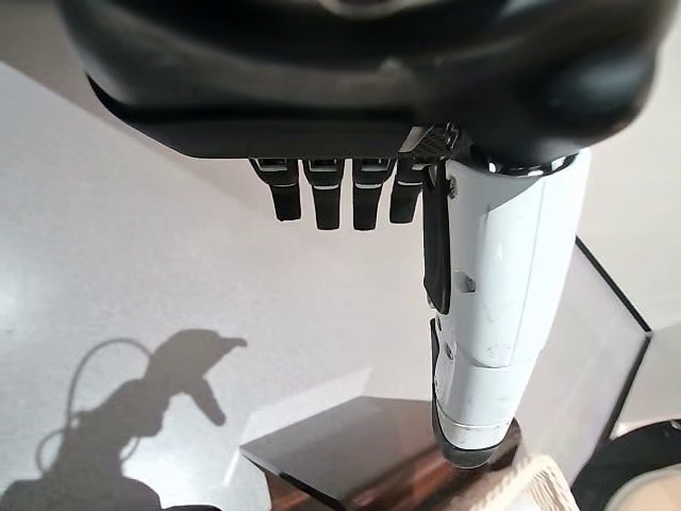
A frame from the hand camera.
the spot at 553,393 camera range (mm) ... 1091
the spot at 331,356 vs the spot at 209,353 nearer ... spot at 209,353
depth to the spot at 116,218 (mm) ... 644
